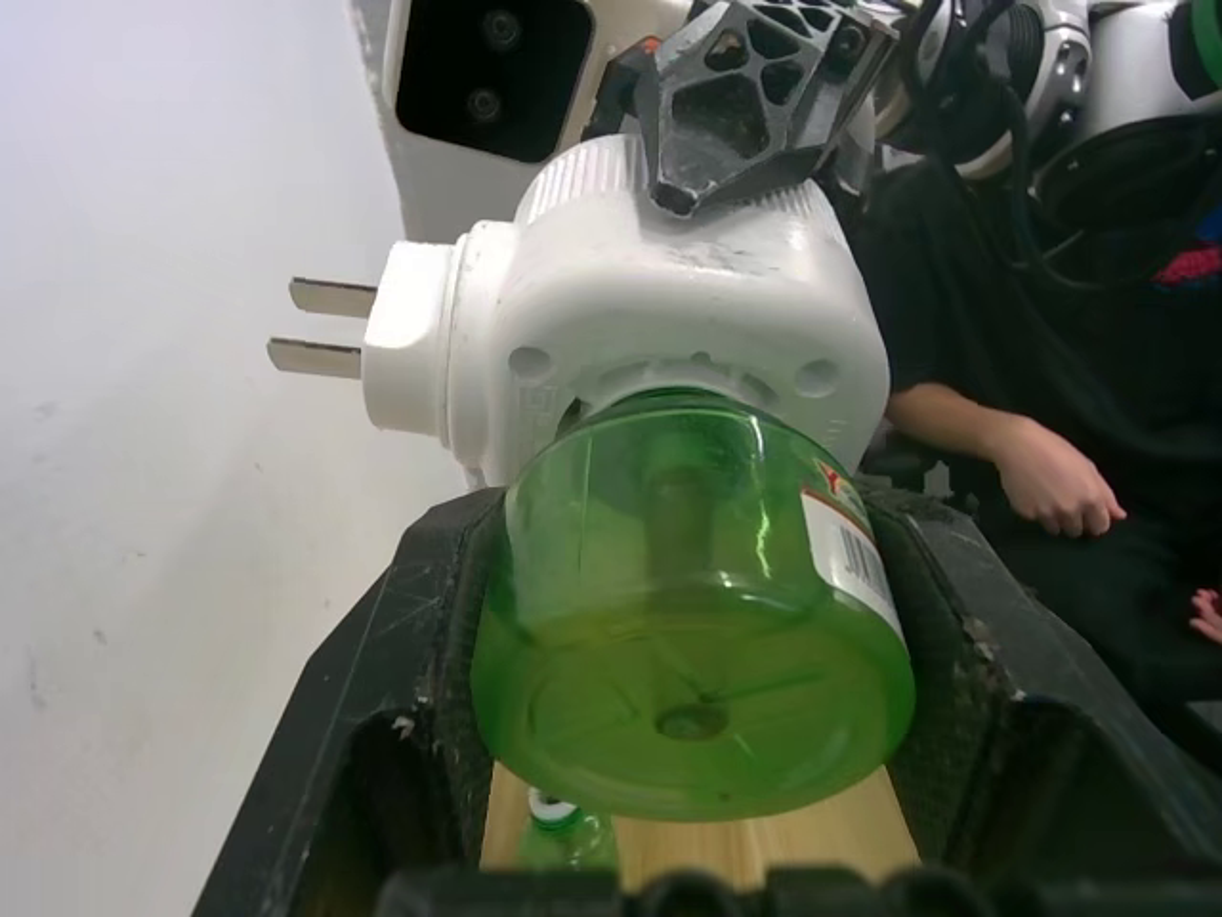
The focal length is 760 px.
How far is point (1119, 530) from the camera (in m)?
0.88
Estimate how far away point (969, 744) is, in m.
0.06
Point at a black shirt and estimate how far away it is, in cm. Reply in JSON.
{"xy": [1117, 371], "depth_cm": 86.2}
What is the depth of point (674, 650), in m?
0.07
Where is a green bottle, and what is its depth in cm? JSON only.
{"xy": [694, 658], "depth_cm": 6.7}
